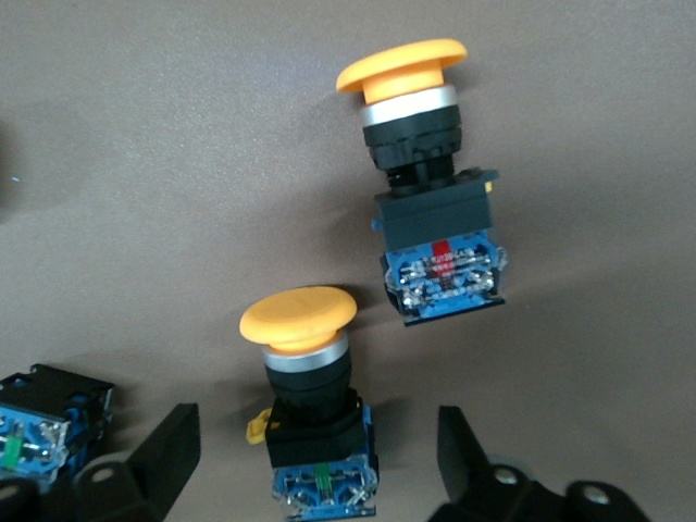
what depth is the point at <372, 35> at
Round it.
0.14 m
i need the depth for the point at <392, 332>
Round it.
0.16 m
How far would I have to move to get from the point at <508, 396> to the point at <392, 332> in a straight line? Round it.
0.05 m
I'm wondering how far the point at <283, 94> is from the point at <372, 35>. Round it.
0.04 m
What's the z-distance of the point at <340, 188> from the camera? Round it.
0.15 m
